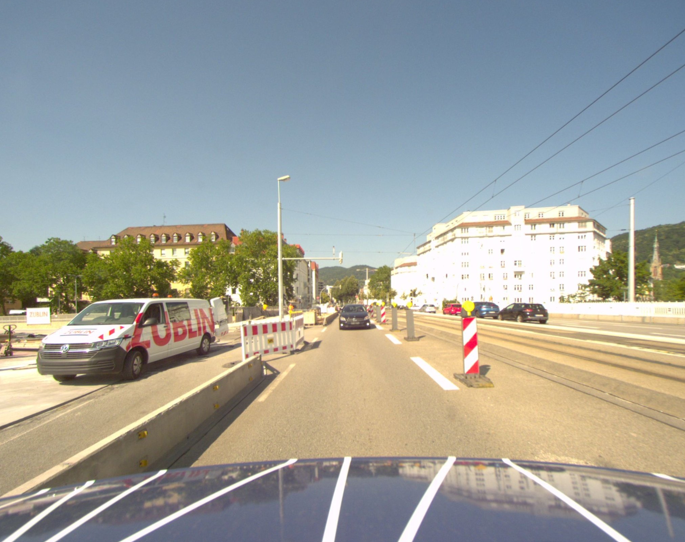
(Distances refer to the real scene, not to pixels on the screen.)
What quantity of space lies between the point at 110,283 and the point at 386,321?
203 feet

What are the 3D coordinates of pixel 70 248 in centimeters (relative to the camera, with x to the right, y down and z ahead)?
(-5605, -431, 6559)

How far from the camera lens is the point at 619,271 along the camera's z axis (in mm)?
51364

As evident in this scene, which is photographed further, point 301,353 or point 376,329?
point 376,329

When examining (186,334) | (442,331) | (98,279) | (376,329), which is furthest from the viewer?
(98,279)

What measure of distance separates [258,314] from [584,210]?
8091cm

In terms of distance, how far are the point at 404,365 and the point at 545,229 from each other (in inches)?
3056

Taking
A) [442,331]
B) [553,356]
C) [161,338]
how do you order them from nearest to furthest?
[553,356] → [161,338] → [442,331]

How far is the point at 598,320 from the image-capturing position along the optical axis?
24.0 metres

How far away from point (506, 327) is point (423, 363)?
10472mm

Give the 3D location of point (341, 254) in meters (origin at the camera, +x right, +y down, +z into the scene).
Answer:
(-0.09, -1.24, 25.60)

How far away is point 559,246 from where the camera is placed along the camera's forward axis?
69.3 metres

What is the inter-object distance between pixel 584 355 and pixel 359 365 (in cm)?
567

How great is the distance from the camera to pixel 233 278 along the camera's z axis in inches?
2277

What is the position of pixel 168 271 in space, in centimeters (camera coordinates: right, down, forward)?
(-3660, 44, 6575)

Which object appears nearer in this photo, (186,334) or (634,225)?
(186,334)

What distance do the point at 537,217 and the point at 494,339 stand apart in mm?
75777

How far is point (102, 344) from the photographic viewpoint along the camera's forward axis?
6.67 meters

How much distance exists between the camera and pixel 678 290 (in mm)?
46669

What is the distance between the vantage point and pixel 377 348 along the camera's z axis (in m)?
10.7

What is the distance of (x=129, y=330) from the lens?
723 centimetres

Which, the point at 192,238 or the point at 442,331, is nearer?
the point at 442,331

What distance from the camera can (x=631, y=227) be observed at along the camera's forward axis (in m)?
24.9
